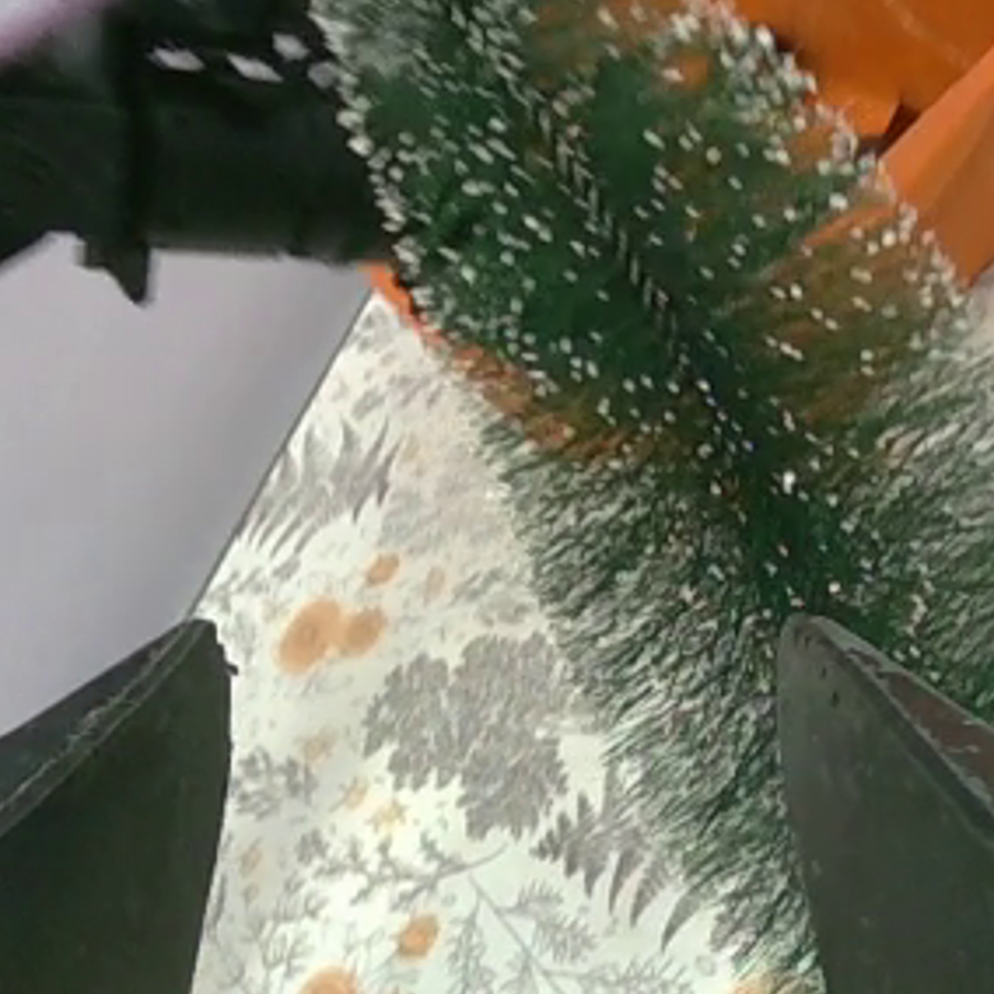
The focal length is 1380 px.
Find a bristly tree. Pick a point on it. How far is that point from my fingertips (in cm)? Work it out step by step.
Where the fingertips would meet: pixel (494, 663), depth ≈ 14.9 cm
Bristly tree: pixel (757, 425), depth ≈ 26.1 cm
Forward = object depth - fingertip depth = 26.1 - 14.9 = 11.2 cm
Right of the fingertips ≈ 4.9 cm
Down from the fingertips ≈ -3.1 cm
Straight-line distance = √(forward² + right² + down²) = √(11.2² + 4.9² + (-3.1)²) = 12.6 cm
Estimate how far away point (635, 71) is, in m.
0.24
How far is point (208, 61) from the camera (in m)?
0.39
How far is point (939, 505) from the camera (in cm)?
26.7
